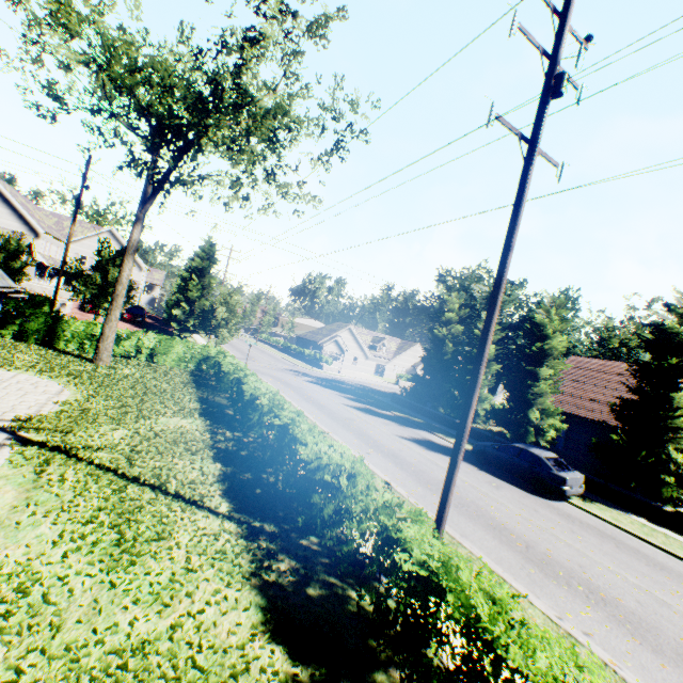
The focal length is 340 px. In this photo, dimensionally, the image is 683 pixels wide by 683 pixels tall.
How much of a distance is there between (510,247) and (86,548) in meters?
9.10

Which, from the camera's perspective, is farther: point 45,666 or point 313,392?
point 313,392

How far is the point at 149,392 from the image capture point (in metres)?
15.4

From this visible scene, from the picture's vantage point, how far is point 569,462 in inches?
853

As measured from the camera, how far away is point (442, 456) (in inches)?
673

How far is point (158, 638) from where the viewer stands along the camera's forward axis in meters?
4.41

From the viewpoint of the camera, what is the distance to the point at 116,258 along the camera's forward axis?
22000 millimetres

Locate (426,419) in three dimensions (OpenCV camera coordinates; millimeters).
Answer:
(6541, 6047, 26328)

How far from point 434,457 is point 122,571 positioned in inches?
547

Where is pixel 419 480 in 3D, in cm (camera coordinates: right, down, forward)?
(294, 521, 1278)

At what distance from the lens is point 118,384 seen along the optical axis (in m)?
15.5

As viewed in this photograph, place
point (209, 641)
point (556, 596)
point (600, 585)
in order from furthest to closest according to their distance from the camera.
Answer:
point (600, 585) > point (556, 596) > point (209, 641)

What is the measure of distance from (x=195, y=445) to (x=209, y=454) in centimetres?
76

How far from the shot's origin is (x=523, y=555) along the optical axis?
9055mm

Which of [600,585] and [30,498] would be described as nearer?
[30,498]

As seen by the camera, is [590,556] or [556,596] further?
[590,556]

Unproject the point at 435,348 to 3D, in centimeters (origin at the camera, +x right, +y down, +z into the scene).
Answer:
(824, 61, 2980)

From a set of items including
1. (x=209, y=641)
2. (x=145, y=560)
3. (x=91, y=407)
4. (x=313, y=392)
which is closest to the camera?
(x=209, y=641)

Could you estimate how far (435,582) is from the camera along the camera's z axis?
4.50 meters

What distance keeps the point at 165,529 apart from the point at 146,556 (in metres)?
0.78

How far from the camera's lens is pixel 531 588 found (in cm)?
766

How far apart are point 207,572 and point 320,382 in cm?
2752

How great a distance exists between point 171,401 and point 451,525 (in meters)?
11.9
